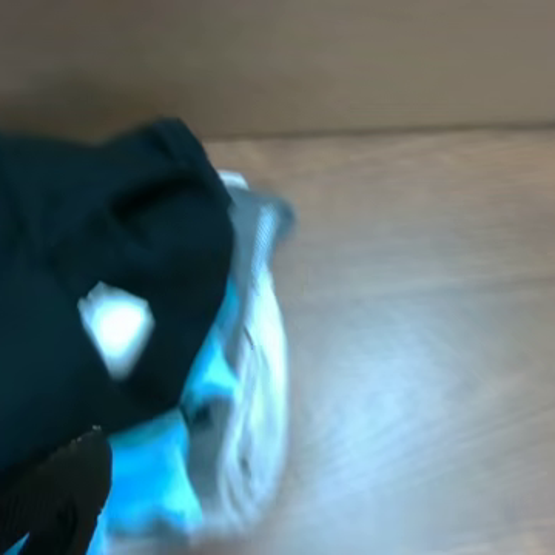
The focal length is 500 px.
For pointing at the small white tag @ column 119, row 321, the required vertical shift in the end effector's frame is down.
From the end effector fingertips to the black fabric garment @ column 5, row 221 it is 183 millimetres.
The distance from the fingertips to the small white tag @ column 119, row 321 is 164 millimetres.
